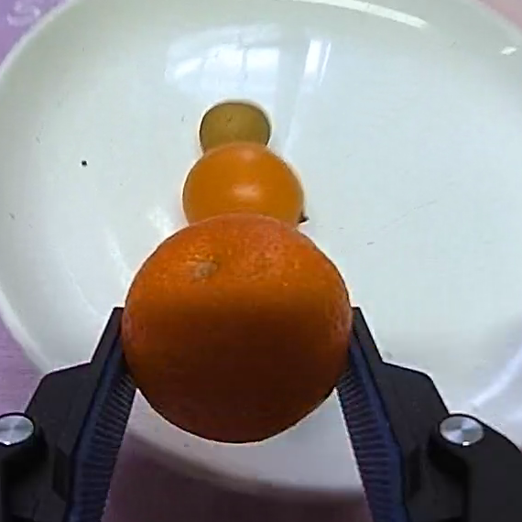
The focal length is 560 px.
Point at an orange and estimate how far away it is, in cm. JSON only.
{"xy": [234, 324], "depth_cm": 9.4}
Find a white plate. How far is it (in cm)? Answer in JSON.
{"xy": [463, 179], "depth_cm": 22.4}
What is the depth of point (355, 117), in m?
0.241
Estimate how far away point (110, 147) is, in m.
0.220
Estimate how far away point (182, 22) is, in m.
0.257
